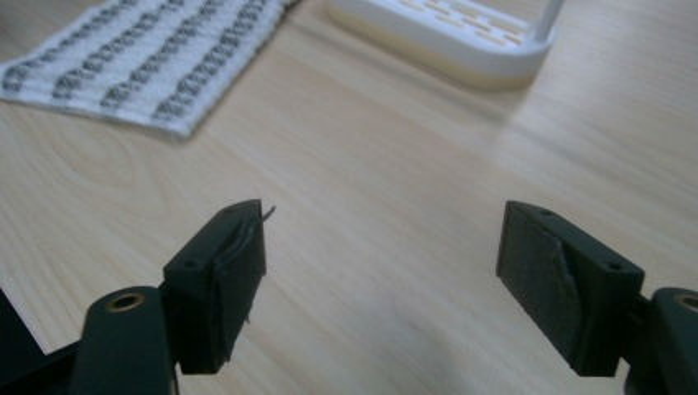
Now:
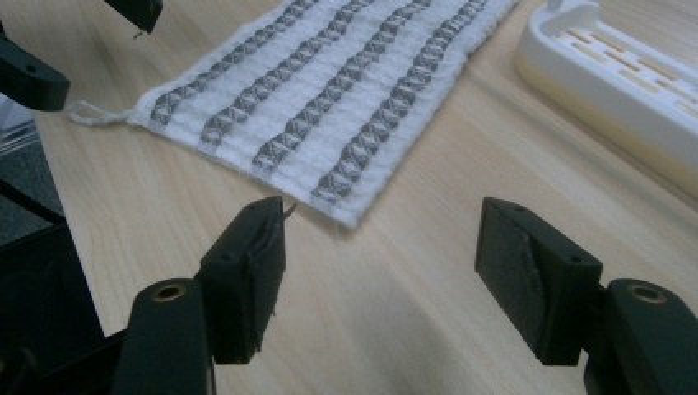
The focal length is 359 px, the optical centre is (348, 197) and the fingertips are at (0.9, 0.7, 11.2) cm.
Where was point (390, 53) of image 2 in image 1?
[220, 12]
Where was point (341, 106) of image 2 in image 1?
[178, 56]
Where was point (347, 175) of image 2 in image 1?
[181, 101]
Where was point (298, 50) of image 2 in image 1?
[140, 21]
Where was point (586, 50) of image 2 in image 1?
out of view
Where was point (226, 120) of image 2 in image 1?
[74, 78]
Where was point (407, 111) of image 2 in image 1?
[233, 51]
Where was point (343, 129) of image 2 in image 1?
[178, 70]
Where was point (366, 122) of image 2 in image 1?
[198, 63]
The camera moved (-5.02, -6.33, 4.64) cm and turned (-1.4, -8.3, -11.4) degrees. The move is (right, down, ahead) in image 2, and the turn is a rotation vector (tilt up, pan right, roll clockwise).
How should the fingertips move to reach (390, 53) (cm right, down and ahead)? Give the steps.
Match in image 1: (220, 12)
Lens distortion: small
Corrected for the turn = (220, 12) rotated by (1.4, 8.3, 11.4) degrees = (313, -9)
Shift in x = 313 − 390 = -77 px
Pixels from centre = 313 − 348 = -35 px
Depth = (focal length × move right − pixels from centre × move ahead) / shift = (359 × (-5.02) − (-35) × 4.64) / (-77) = (-1802.18 − (-162.4)) / (-77) = -1639.78 / (-77) = 21.3 cm
Right of the camera = (x − centre x) × depth / focal length = (390 − 348) × 21.3 / 359 = 2.5 cm
Down from the camera = (y − centre y) × depth / focal length = (53 − 197) × 21.3 / 359 = -8.5 cm
From the fingertips = (right, down, depth) − fingertips = (2.5, -8.5, 21.3) − (0.9, 0.7, 11.2) = (1.6, -9.2, 10.1) cm
Between the fingers? no
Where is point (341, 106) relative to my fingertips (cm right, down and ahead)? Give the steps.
Match in image 1: (178, 56)
Lens distortion: small
Corrected for the turn = (178, 56) rotated by (1.4, 8.3, 11.4) degrees = (266, 28)
Shift in y = 28 − 106 = -78 px
Pixels from centre = 28 − 197 = -169 px
Depth = (focal length × move down − pixels from centre × move ahead) / shift = (359 × (-6.33) − (-169) × 4.64) / (-78) = (-2272.47 − (-784.16)) / (-78) = -1488.31 / (-78) = 19.1 cm
Right of the camera = (x − centre x) × depth / focal length = (341 − 348) × 19.1 / 359 = -0.4 cm
Down from the camera = (y − centre y) × depth / focal length = (106 − 197) × 19.1 / 359 = -4.8 cm
From the fingertips = (right, down, depth) − fingertips = (-0.4, -4.8, 19.1) − (0.9, 0.7, 11.2) = (-1.3, -5.5, 7.9) cm
Between the fingers? no
